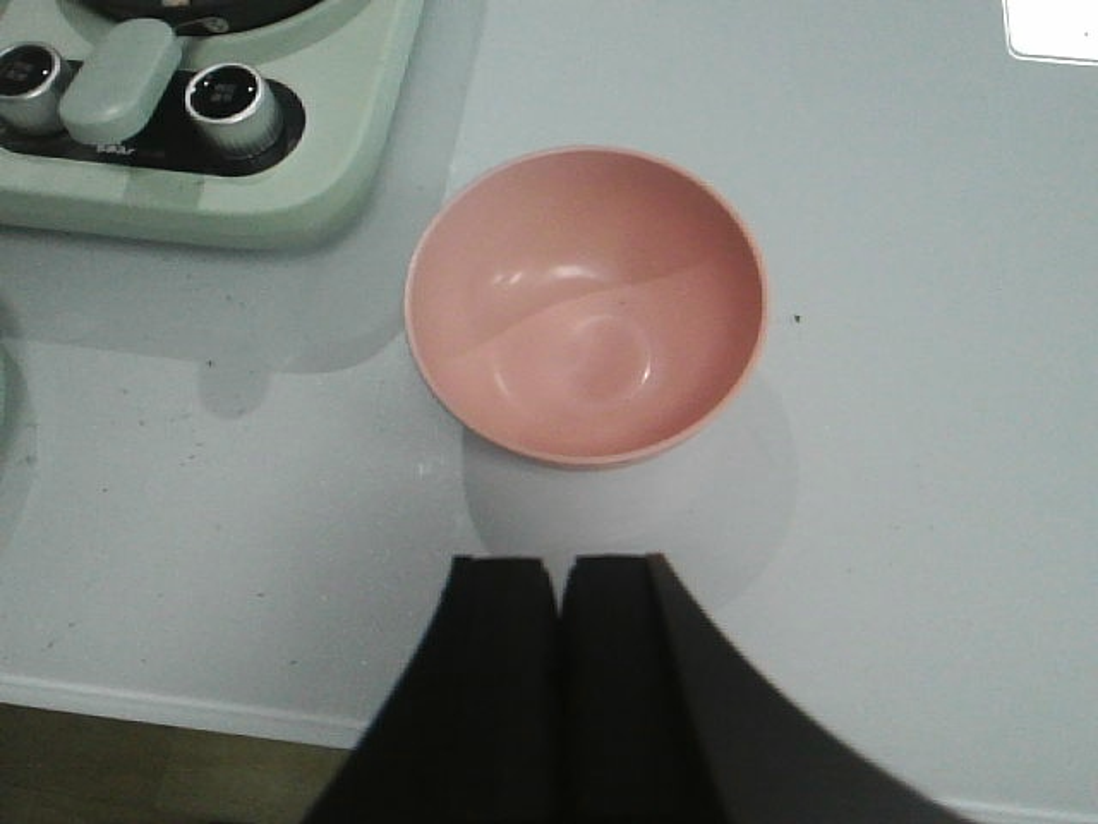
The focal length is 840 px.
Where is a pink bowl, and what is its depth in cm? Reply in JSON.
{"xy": [585, 299], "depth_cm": 36.1}
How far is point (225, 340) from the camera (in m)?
0.38
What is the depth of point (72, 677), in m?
0.32
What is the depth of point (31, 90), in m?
0.33
